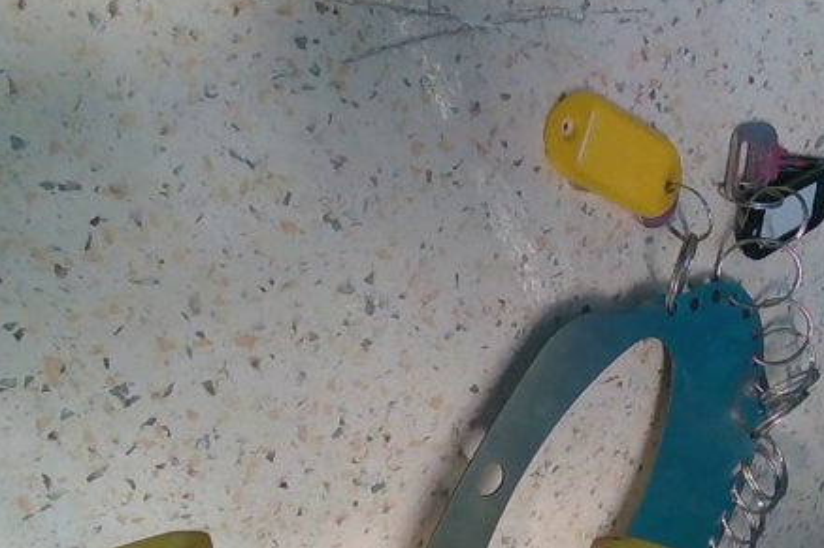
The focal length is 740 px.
Prompt: Hit the yellow-tagged key at (598, 145) sideways toward the farthest side edge of the frame. Which way is that, right or left?
Response: Left

Prompt: Is the strip of image to the left of the yellow-tagged key at (598, 145) narrower than the strip to its right?
Response: No

